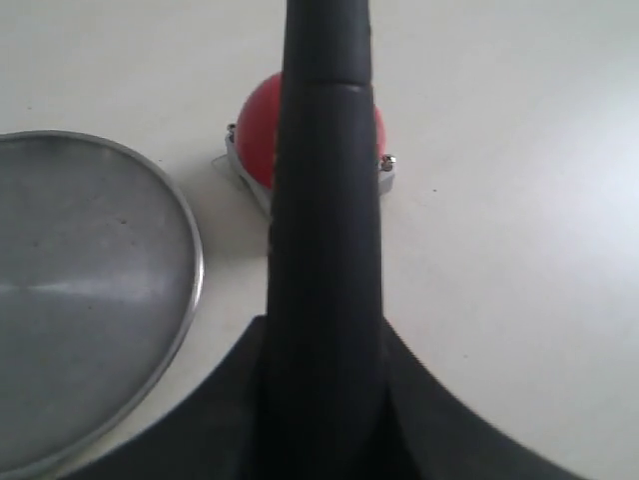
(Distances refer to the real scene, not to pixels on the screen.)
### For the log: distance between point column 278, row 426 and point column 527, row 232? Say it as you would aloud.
Thirty centimetres

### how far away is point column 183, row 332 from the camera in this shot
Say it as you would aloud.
Twenty-six centimetres

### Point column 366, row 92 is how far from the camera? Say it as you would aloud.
Nine centimetres

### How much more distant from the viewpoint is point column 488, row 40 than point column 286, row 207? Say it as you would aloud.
Thirty-five centimetres

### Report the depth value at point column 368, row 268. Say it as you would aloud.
Eight centimetres

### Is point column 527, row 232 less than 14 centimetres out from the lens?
No

